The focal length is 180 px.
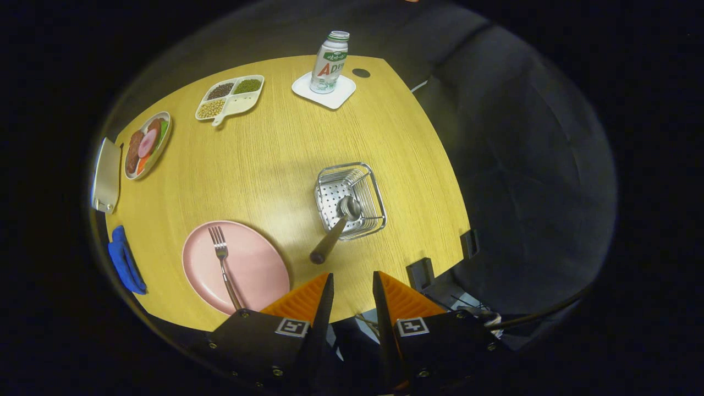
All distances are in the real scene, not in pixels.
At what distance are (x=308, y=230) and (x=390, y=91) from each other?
489 millimetres

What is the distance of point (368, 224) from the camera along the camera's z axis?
0.30 meters

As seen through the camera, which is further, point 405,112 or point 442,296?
point 442,296

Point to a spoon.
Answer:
(336, 230)

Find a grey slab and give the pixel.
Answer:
[105, 175]

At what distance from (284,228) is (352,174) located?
0.512 feet

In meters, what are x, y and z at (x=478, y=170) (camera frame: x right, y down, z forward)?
(0.501, -0.162, 0.604)

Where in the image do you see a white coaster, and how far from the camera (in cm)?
(324, 93), 35.6 cm

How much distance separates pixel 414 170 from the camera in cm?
38.1

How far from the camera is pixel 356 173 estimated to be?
0.30 m

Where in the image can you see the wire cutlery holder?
(374, 190)

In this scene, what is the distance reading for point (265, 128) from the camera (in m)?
0.30

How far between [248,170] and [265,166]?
0.04 metres

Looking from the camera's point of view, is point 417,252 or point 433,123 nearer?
point 417,252

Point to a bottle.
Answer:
(330, 61)

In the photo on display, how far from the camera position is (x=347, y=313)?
283mm

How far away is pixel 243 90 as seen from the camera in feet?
0.92

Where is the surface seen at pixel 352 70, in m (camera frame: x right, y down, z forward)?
(-0.009, -0.486, 0.414)

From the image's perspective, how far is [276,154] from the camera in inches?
11.81

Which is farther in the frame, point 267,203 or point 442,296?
point 442,296

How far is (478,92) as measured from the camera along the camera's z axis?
40.4 centimetres

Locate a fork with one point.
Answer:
(221, 256)

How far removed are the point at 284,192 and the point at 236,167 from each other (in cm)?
11.1
